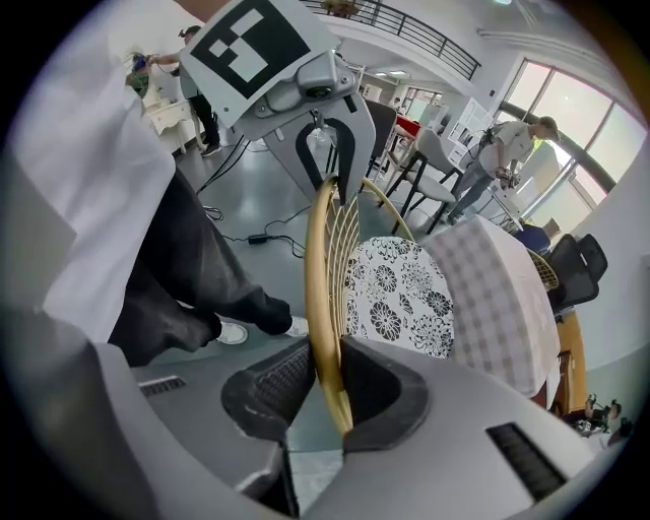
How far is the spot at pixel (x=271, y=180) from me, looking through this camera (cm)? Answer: 128.2
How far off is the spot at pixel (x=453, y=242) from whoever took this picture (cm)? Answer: 51.7
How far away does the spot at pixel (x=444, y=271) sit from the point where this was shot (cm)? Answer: 55.0
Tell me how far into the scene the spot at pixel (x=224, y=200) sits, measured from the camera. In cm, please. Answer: 107.2
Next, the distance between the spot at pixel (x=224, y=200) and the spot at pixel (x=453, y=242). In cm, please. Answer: 153.1
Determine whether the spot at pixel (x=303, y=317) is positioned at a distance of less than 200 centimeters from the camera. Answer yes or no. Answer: yes
